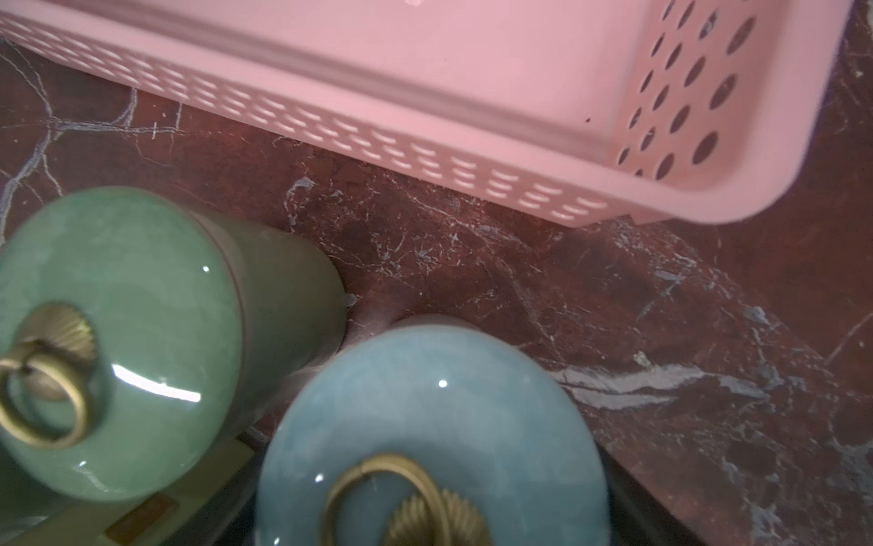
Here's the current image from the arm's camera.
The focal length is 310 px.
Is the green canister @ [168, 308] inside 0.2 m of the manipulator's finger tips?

Yes

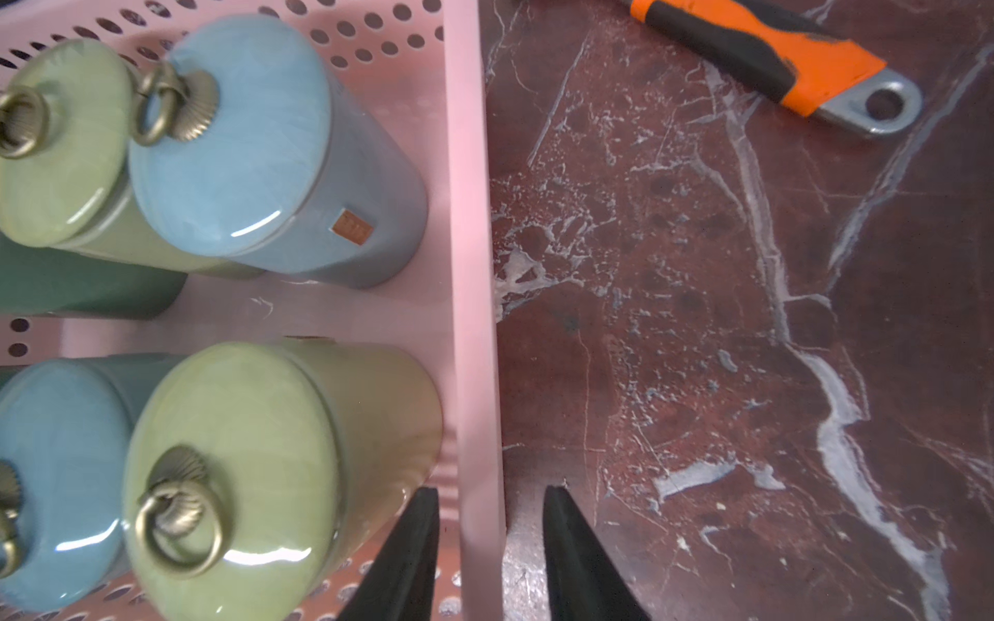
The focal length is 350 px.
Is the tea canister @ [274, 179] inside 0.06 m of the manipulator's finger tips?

No

